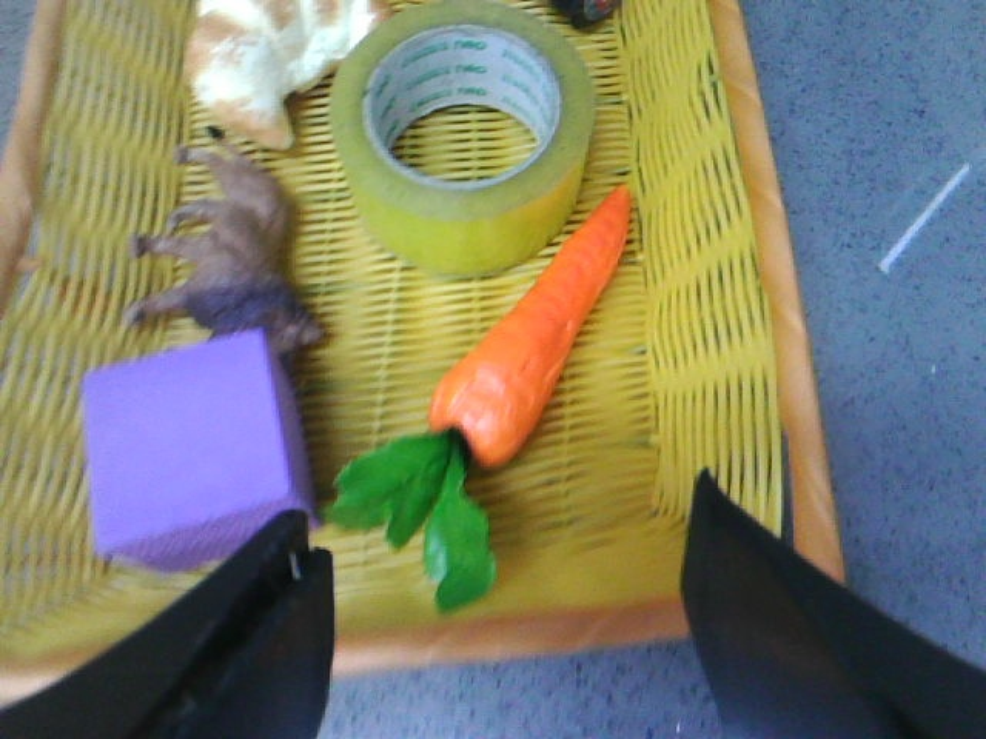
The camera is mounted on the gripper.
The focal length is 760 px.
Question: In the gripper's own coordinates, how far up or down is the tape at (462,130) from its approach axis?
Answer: Up: 4.1cm.

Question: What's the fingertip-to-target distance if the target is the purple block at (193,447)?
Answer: 16.3cm.

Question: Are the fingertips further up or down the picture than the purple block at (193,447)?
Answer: Down.

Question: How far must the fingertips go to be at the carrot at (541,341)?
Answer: 18.0cm.

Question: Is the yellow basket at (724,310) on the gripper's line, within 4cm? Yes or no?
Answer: No.

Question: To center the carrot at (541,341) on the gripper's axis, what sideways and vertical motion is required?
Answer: Right: 1.6cm, down: 2.8cm.

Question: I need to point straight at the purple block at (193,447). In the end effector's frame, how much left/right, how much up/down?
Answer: Left: 9.9cm, down: 4.5cm.

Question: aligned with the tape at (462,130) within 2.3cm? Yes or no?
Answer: No.

